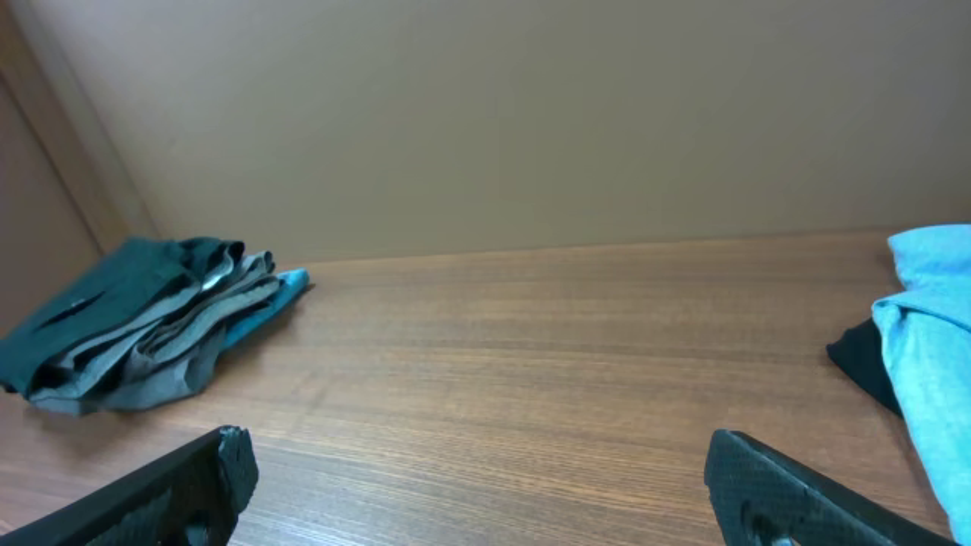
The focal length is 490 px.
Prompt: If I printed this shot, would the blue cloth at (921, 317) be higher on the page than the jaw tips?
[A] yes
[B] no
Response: A

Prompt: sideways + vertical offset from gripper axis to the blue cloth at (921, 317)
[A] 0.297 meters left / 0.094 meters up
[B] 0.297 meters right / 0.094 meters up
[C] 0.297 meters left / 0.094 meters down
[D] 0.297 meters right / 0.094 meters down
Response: D

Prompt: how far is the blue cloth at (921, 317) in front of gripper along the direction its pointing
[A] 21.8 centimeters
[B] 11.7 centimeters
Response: A

